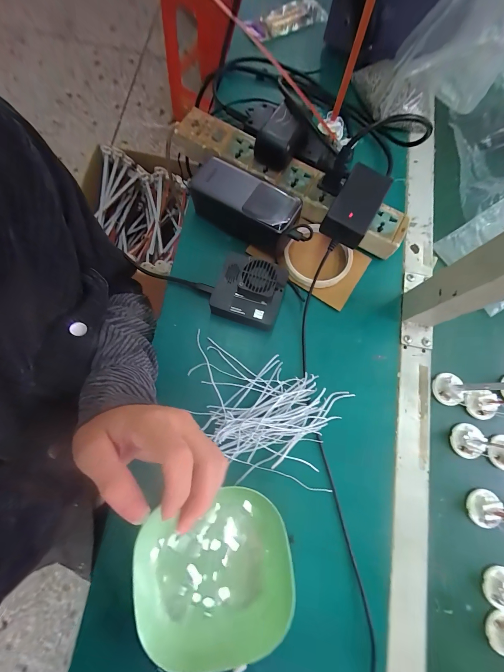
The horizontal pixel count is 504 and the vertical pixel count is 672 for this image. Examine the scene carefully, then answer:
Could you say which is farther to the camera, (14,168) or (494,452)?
(494,452)

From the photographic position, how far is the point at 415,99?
400mm

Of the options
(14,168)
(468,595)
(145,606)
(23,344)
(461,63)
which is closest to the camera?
(14,168)

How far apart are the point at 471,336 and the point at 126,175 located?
3.800ft

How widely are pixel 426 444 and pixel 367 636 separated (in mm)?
198

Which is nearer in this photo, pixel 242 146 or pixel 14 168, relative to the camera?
pixel 14 168

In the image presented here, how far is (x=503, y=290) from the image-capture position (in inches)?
9.32

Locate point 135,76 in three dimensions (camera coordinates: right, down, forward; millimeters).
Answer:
(-572, -1272, 1345)

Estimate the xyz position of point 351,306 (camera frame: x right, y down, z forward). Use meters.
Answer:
(0.126, -0.037, 0.347)

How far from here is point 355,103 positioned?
0.415m

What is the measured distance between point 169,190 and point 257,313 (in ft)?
3.050

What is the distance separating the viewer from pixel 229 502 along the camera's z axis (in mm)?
288

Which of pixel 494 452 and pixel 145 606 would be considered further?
pixel 494 452

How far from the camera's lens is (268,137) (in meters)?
0.331

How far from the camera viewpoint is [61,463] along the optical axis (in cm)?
28.6

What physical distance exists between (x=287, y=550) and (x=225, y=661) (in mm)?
98

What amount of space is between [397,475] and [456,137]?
1.691 feet

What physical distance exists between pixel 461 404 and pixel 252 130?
17.12 inches

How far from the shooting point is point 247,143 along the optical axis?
35.4 centimetres

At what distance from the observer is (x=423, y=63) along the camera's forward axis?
355 millimetres

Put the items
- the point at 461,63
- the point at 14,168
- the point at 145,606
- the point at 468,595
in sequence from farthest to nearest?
the point at 461,63, the point at 468,595, the point at 145,606, the point at 14,168

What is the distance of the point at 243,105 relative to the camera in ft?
1.288

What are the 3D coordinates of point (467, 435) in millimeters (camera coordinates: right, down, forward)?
(249, 115, 316)
